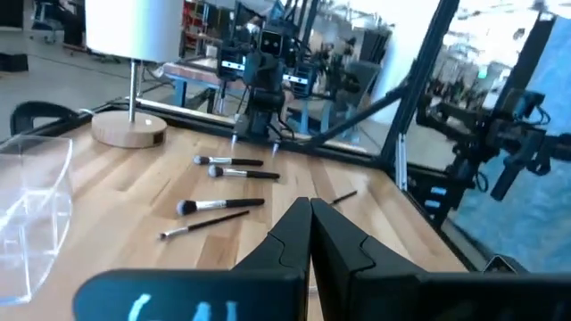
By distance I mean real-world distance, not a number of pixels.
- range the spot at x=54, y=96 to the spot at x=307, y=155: 3.388 m
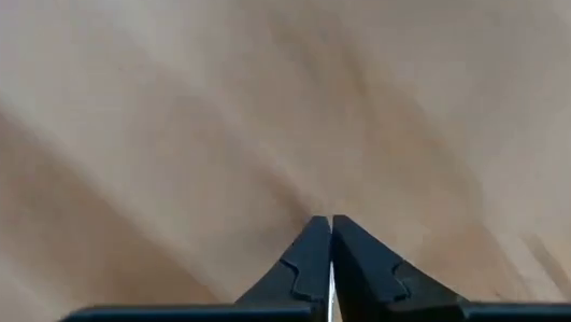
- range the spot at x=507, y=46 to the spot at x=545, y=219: 0.056 m
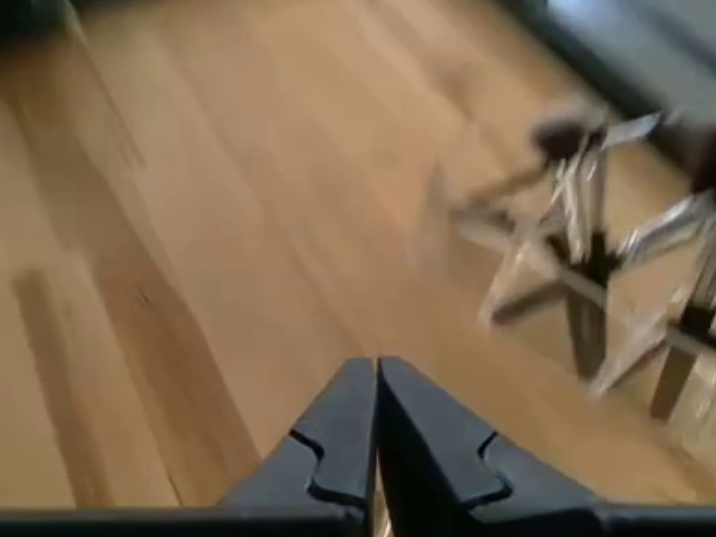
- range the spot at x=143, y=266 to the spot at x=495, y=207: 0.217 m
